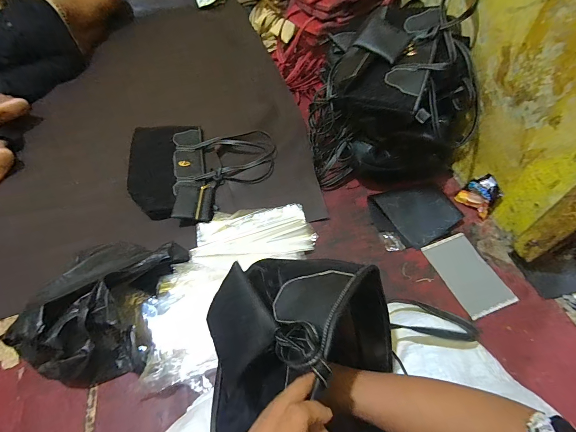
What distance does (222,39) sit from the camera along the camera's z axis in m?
1.531

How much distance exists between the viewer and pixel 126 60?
154.3 cm

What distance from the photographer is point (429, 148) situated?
0.806 metres

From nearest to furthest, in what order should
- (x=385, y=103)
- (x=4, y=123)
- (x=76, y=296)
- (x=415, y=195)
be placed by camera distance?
1. (x=76, y=296)
2. (x=385, y=103)
3. (x=415, y=195)
4. (x=4, y=123)

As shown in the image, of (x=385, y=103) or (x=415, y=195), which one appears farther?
(x=415, y=195)

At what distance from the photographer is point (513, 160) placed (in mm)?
766

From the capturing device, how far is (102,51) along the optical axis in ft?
5.080

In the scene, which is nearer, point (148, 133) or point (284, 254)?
point (284, 254)

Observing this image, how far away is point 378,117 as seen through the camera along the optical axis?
0.799 m

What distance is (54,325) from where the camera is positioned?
0.594 meters

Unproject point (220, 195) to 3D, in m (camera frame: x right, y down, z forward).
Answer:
(-0.215, -0.064, 0.952)

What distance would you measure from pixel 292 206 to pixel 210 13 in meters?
1.494

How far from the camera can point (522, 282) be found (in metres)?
0.774

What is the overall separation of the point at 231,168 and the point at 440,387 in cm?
83.2

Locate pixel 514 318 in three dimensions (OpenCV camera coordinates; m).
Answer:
(0.542, 0.245, 0.718)

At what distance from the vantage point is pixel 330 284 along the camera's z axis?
34.7cm

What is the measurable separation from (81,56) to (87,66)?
50 millimetres

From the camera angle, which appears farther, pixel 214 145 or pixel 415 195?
pixel 214 145

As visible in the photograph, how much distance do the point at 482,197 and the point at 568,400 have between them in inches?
19.90

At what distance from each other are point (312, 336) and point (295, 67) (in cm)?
131.7

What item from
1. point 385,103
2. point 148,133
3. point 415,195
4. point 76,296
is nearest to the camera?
point 76,296

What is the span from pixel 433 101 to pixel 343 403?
700 millimetres

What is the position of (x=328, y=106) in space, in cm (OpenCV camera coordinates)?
(11.8, -31.7, 86.8)
